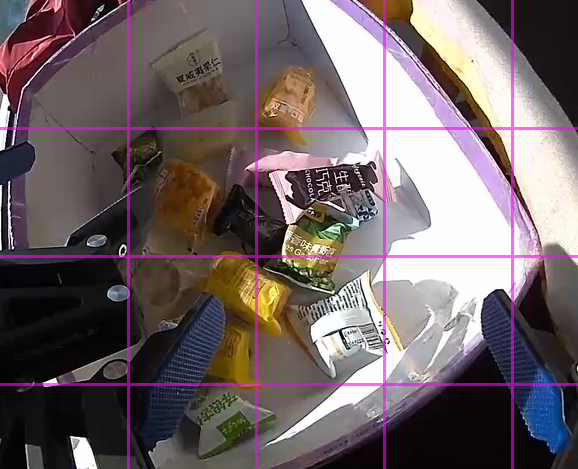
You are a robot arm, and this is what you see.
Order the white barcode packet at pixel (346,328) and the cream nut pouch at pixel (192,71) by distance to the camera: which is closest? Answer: That's the white barcode packet.
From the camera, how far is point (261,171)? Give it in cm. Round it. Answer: 28 cm from the camera.
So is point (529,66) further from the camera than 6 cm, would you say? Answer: Yes.
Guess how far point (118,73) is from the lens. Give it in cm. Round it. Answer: About 28 cm.
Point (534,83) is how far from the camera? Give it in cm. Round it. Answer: About 8 cm.
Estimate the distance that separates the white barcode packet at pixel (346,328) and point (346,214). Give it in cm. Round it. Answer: Just about 8 cm.
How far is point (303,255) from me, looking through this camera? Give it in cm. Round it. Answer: The camera is 26 cm from point (303,255).
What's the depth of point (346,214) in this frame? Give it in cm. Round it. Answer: 26 cm from the camera.
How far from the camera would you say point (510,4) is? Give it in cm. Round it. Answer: I'd say 7 cm.
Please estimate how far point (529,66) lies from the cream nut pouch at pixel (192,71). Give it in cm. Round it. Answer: Roughly 30 cm in a straight line.
